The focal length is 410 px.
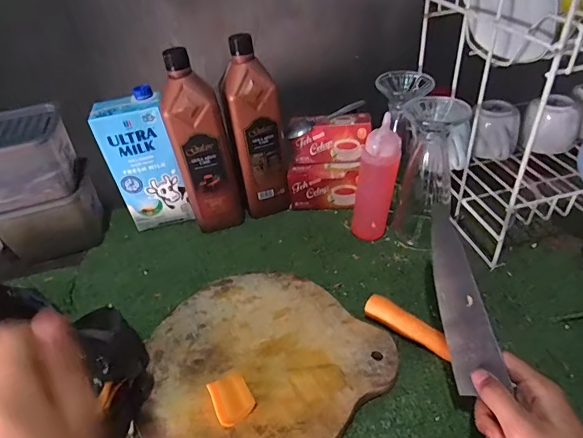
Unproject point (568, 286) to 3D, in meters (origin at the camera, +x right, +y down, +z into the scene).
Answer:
(0.336, 0.082, 0.495)

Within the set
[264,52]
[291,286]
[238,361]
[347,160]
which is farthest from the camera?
[264,52]

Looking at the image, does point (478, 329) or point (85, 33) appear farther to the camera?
point (85, 33)

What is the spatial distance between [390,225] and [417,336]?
0.660 feet

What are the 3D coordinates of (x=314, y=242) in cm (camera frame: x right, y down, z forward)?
(3.3, 3.4, 58.5)

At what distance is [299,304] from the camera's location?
484 millimetres

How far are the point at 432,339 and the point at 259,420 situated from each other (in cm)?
19.6

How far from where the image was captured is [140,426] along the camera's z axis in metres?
0.389

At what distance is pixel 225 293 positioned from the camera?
509 millimetres

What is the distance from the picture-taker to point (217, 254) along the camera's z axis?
0.592 metres

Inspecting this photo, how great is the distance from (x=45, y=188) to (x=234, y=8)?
1.118 metres

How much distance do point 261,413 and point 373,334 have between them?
0.142 metres

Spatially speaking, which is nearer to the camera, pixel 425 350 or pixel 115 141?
pixel 425 350

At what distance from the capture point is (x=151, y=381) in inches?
16.78

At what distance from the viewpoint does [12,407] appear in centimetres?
20.9

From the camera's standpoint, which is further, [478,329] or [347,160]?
[347,160]

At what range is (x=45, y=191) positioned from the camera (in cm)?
56.0

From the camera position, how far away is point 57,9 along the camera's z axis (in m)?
1.285

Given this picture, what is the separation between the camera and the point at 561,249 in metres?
0.541

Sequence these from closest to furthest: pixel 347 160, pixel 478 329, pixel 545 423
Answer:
pixel 545 423, pixel 478 329, pixel 347 160

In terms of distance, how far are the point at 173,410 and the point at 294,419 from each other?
4.70 inches

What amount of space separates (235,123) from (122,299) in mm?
281

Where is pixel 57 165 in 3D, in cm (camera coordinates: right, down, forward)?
(-31.4, -7.2, 54.8)
